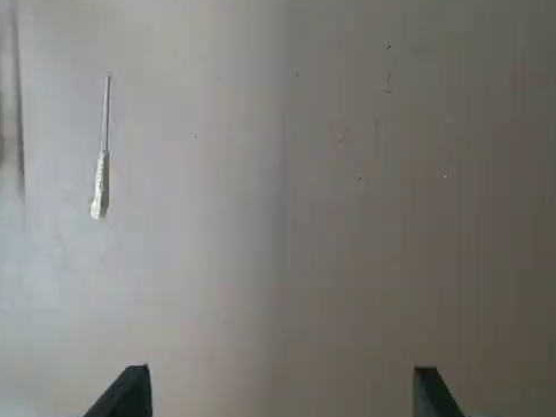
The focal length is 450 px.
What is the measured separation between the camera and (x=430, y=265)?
58.4cm

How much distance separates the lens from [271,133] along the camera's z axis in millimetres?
585

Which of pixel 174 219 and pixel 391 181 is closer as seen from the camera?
pixel 391 181

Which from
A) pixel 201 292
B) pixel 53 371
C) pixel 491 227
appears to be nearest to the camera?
pixel 491 227

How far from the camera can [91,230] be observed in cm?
63.4

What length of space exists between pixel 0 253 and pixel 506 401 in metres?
0.746

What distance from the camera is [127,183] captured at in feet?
2.028

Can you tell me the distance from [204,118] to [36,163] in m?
0.244

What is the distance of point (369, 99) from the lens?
1.851ft

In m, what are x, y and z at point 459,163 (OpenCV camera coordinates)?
(0.235, -0.059, 0.561)

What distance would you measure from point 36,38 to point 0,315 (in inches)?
15.49

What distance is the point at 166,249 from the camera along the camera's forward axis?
2.048 ft

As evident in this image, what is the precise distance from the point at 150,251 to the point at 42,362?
24.2 centimetres

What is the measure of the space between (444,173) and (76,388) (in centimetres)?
61.1

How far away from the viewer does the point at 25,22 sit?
605mm

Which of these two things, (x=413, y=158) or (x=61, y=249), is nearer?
(x=413, y=158)

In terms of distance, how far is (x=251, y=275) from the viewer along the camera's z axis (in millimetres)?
615

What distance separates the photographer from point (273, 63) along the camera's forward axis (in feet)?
1.879

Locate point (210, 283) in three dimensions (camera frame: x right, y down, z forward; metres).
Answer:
(-0.093, 0.105, 0.623)

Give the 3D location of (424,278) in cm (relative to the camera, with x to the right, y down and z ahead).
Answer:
(19.9, 9.6, 58.7)

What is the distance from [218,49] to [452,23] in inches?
11.67

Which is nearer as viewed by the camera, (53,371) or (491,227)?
(491,227)

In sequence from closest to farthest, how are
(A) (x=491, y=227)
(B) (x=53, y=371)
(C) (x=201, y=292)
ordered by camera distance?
(A) (x=491, y=227) < (C) (x=201, y=292) < (B) (x=53, y=371)
